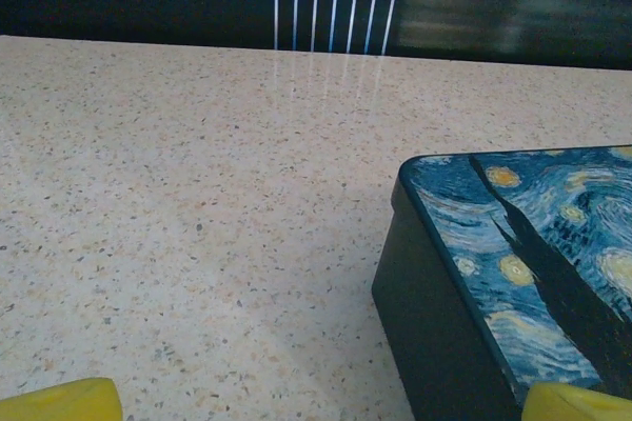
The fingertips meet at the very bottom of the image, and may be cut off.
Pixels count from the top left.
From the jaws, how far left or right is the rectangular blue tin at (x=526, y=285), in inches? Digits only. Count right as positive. +2.4
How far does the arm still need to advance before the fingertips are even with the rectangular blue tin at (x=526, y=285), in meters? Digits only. 0.038
